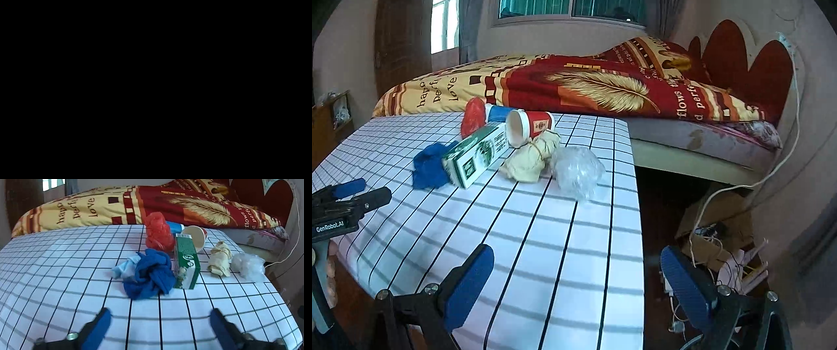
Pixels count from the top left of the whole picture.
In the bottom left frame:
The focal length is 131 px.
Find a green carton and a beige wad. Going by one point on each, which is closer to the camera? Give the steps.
Green carton: at (186, 260), depth ≈ 21.8 cm
Beige wad: at (219, 261), depth ≈ 25.7 cm
Comparison: 21.8 < 25.7
Closer: green carton
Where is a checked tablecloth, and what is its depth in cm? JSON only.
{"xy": [55, 277], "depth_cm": 22.8}
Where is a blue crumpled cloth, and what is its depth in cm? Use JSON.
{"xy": [150, 273], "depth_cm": 20.1}
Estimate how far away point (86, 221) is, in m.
0.468
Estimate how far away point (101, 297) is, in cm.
20.7
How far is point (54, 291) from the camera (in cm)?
19.8
